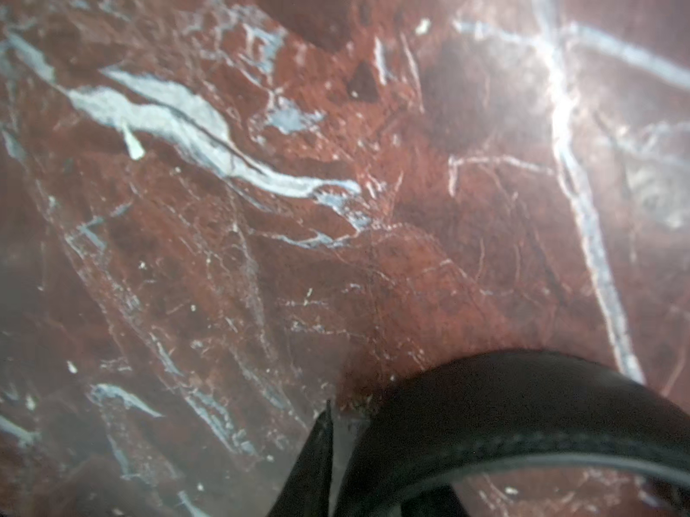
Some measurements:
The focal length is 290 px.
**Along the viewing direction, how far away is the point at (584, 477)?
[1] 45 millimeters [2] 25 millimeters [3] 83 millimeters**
3

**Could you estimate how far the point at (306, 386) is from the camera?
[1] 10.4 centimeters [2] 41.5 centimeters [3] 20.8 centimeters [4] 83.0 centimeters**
1

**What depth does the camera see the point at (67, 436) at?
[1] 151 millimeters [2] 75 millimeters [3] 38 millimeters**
1

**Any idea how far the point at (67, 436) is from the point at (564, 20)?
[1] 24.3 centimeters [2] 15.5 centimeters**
1

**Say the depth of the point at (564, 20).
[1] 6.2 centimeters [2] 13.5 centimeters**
1

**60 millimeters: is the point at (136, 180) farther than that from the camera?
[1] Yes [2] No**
1

